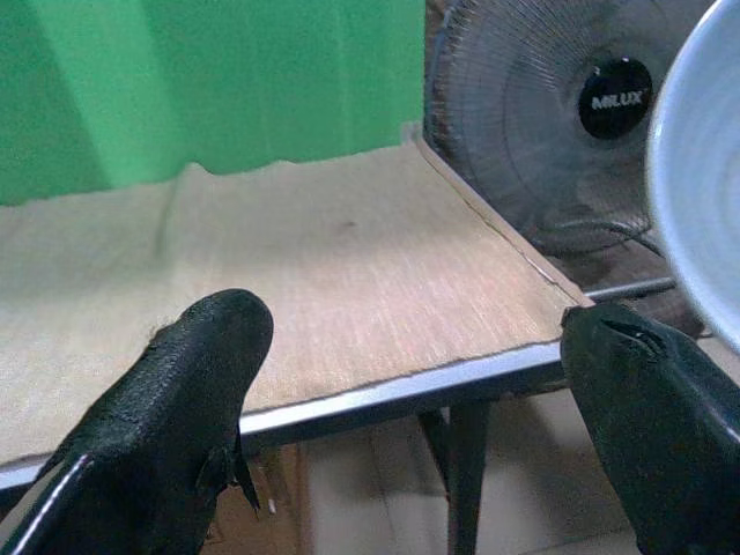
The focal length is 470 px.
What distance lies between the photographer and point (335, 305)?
1.016 feet

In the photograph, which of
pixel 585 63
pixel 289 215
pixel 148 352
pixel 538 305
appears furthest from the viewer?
pixel 585 63

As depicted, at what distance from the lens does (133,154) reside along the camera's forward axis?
0.482 metres

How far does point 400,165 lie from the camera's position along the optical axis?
0.485 meters

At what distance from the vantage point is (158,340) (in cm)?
7.5

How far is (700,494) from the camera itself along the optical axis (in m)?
0.062

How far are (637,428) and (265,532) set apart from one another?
0.560 meters

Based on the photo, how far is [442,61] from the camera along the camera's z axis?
22.39 inches

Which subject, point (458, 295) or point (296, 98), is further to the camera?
point (296, 98)

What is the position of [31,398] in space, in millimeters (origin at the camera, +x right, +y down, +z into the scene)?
(-194, 68, 268)

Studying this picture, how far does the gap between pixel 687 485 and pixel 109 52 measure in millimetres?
516

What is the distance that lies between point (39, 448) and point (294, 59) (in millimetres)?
387

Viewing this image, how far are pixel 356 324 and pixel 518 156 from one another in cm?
44.2

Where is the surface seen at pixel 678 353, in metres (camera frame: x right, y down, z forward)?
(0.046, 0.011, 0.071)

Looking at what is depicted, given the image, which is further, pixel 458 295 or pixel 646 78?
pixel 646 78

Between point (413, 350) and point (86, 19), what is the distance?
0.407 meters

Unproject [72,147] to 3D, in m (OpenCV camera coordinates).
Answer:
(-0.298, -0.131, 0.466)

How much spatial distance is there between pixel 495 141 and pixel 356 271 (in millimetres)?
370

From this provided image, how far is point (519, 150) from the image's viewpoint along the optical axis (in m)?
0.627

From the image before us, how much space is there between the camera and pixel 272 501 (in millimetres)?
523

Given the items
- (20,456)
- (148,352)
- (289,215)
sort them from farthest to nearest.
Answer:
1. (289,215)
2. (20,456)
3. (148,352)

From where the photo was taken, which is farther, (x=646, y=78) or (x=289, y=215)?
(x=646, y=78)

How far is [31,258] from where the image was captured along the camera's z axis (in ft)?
1.328
